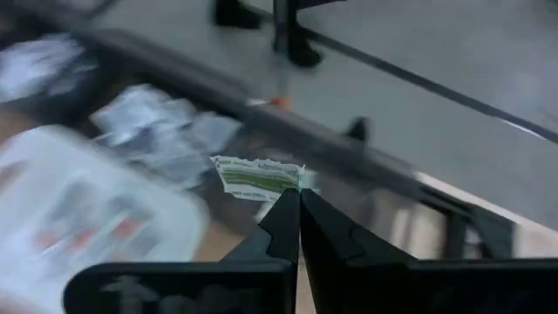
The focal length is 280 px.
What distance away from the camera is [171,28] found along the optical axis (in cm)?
130.0

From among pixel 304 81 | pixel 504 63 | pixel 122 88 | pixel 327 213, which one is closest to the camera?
pixel 327 213

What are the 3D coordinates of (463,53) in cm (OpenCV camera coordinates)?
(96.6, -54.1, 146.4)

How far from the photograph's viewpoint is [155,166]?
0.324m

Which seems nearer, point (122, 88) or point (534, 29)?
point (122, 88)

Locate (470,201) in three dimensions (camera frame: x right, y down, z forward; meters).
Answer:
(0.248, 0.058, 0.363)

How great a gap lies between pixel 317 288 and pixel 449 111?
57.68 inches

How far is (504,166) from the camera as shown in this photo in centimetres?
120.1

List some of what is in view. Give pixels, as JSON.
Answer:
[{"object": "green-striped packet", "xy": [259, 177]}]

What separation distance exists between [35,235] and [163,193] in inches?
6.07

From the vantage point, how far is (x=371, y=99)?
127.0cm

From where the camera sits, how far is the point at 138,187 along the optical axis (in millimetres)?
299

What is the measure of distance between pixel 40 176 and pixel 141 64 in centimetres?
16.6

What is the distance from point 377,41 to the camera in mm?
1423

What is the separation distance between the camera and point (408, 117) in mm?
1255

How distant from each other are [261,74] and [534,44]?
1.557 metres

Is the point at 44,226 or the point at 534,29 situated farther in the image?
the point at 534,29

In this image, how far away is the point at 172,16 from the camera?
1326 millimetres
